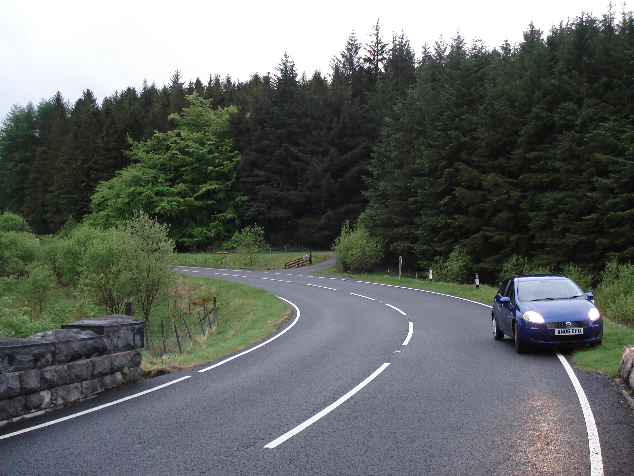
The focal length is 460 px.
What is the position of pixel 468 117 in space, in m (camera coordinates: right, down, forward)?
(12.20, -9.72, 36.84)

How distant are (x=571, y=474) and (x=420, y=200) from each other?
119 feet

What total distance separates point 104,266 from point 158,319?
6.78 meters

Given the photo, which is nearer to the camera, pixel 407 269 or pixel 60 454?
pixel 60 454

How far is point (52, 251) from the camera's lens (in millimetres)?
44312

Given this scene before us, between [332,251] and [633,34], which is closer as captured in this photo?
[633,34]

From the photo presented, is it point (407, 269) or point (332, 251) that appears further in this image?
point (332, 251)

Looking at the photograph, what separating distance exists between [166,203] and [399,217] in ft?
112

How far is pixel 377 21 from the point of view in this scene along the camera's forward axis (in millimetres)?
68375

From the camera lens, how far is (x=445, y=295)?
76.1ft

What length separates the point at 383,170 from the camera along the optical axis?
155ft

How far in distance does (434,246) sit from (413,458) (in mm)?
34300

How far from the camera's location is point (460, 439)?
4938 millimetres

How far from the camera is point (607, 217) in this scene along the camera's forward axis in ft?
86.3

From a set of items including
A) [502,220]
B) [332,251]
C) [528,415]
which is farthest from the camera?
[332,251]

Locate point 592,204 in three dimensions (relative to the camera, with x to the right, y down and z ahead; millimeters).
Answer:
(16769, -2059, 27781)

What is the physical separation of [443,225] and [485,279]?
538 centimetres

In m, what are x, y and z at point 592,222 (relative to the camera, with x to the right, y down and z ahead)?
(16.55, -0.93, 27.52)

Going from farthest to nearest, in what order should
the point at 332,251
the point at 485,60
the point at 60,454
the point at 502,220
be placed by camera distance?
the point at 332,251 > the point at 485,60 > the point at 502,220 > the point at 60,454

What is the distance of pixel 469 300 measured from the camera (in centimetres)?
2125

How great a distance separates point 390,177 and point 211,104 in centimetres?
4339

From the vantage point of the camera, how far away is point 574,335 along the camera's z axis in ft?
29.5

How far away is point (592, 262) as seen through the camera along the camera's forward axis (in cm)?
2816
